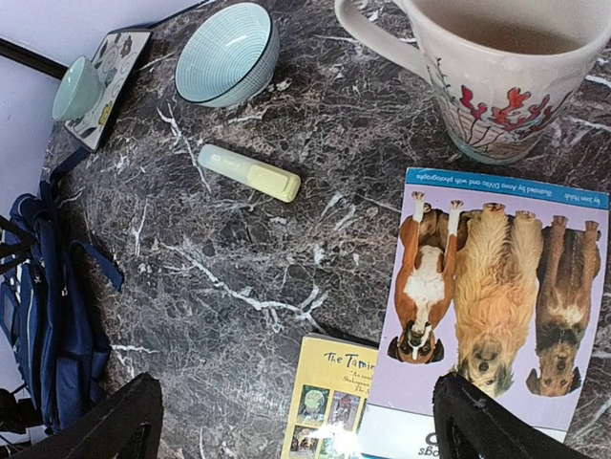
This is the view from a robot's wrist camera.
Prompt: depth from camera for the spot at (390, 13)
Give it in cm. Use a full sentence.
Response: Seen from the camera, the spot at (390, 13) lies at a depth of 24.8 cm.

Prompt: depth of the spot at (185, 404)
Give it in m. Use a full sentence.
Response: The camera sees the spot at (185, 404) at a depth of 0.301 m.

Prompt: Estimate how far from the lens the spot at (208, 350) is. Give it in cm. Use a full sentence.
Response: The camera is separated from the spot at (208, 350) by 29.3 cm.

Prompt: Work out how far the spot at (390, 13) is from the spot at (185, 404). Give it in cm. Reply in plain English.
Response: Straight-line distance, the spot at (390, 13) to the spot at (185, 404): 43.9 cm.

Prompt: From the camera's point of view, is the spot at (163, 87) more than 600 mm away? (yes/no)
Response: No

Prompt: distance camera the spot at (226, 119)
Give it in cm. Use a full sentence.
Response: The distance between the lens and the spot at (226, 119) is 32.0 cm.

